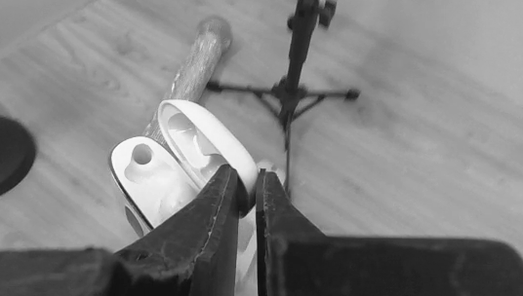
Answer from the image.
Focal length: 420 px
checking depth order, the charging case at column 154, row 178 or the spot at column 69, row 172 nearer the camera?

charging case at column 154, row 178

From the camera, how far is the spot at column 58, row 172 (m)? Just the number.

0.471

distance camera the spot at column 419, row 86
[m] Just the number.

0.582

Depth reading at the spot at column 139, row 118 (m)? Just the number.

0.518

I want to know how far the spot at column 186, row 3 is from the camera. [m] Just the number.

0.645

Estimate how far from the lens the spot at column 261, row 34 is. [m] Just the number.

0.617

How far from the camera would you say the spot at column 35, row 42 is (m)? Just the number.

0.577

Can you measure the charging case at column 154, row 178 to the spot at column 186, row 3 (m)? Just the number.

0.558

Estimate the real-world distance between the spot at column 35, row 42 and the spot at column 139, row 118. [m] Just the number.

0.207

